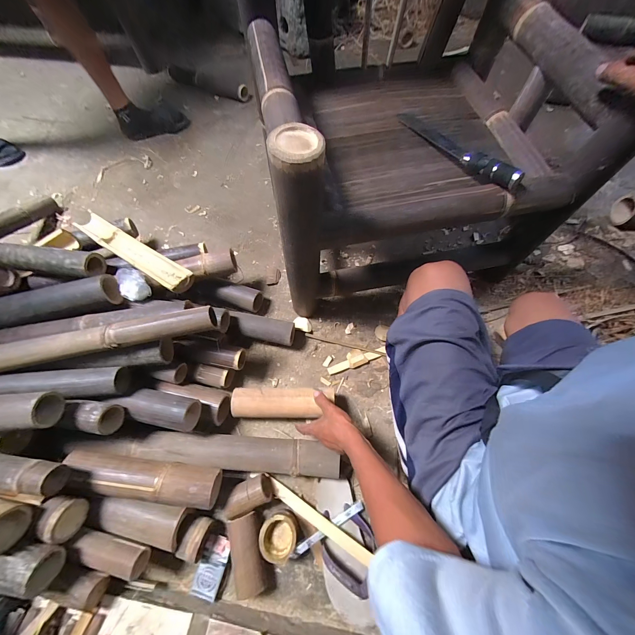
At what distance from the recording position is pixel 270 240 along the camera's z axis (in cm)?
91.8

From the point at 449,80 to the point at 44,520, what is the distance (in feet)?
4.043

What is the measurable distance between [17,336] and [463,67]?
1.208m

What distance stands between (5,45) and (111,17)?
51.4 cm

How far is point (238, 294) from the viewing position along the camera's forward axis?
76.8 centimetres

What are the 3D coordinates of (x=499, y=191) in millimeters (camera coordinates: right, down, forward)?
(340, -236, 509)

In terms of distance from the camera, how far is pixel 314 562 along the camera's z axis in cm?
55.7

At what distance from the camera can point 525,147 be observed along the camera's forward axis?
564 millimetres

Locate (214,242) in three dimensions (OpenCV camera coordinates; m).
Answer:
(-0.347, -0.251, 0.913)

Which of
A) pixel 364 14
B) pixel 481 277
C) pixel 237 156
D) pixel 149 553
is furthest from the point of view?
pixel 364 14

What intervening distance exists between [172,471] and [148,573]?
219mm

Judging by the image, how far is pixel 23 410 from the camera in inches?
18.02

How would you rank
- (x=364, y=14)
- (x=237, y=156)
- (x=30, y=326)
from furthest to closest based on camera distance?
(x=364, y=14) → (x=237, y=156) → (x=30, y=326)

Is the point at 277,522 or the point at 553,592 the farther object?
the point at 277,522

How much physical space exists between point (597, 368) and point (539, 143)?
129.6cm

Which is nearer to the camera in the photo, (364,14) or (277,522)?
(277,522)

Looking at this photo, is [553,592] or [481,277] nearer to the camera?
[553,592]

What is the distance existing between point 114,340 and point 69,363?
0.121 meters

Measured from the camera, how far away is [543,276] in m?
0.826

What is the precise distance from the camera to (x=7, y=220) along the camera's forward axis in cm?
80.9

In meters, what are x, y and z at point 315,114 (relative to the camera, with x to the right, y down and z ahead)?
(-0.005, -0.451, 0.603)

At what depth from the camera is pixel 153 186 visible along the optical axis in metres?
1.010

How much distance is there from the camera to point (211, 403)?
0.630 meters
